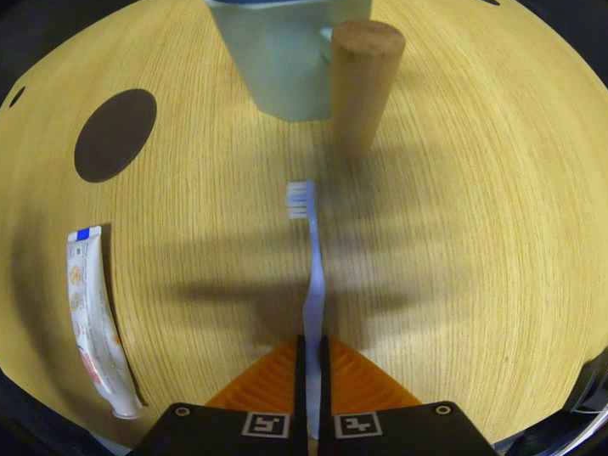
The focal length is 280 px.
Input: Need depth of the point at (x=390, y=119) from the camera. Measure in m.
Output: 0.159
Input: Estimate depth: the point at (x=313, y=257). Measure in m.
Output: 0.148
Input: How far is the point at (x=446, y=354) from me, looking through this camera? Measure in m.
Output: 0.136
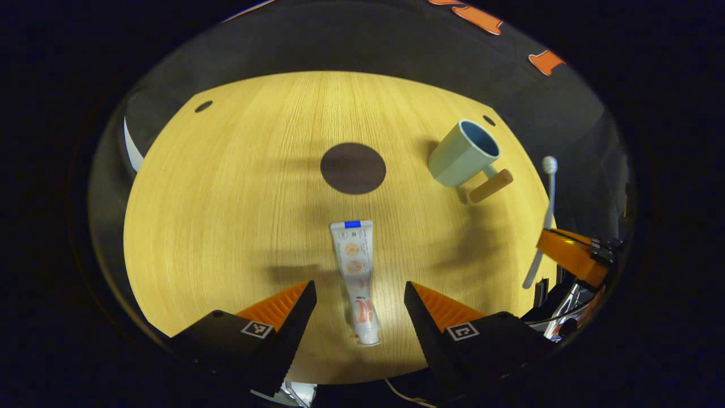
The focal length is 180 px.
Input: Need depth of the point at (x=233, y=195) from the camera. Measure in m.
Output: 0.201
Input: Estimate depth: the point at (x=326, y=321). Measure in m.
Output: 0.164
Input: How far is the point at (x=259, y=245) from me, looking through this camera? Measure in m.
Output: 0.184
